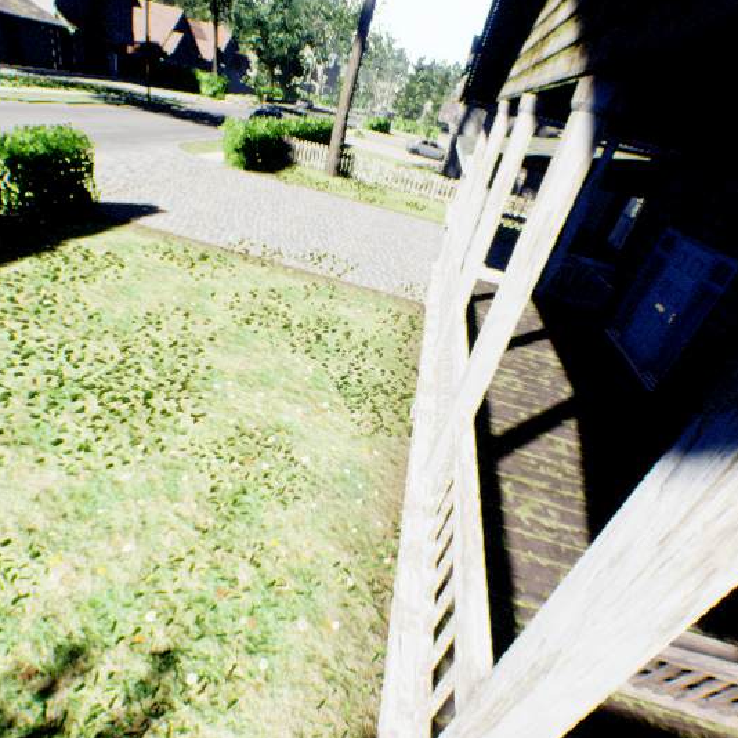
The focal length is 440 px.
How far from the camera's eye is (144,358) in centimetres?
676

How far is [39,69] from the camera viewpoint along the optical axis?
36556mm

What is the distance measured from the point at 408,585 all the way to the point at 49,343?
6357 millimetres

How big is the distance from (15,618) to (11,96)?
30.1 metres

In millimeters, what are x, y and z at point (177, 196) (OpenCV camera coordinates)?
(-6386, -5730, 14433)

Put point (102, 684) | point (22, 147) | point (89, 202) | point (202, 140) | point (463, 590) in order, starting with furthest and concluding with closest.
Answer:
point (202, 140) > point (89, 202) > point (22, 147) > point (102, 684) > point (463, 590)

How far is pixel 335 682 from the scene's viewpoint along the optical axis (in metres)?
3.71

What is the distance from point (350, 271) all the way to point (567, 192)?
376 inches

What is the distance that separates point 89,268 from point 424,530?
865 centimetres

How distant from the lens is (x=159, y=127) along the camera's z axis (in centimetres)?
2520

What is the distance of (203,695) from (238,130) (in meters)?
21.0

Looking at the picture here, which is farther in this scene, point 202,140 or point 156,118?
point 156,118

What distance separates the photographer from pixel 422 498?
4.21m

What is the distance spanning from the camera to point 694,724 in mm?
3175

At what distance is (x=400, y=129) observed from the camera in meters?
76.2

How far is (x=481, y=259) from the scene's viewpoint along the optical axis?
225 inches

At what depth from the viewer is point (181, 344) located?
7.31 m

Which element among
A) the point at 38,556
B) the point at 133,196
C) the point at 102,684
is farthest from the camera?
the point at 133,196

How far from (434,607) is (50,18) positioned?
53483 millimetres

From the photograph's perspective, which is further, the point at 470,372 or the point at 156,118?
the point at 156,118

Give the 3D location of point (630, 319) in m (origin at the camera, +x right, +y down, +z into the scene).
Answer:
(5.17, -0.98, 9.00)

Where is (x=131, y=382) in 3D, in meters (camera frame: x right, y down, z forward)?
(-3.43, 0.19, 6.23)

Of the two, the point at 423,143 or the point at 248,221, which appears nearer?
the point at 248,221
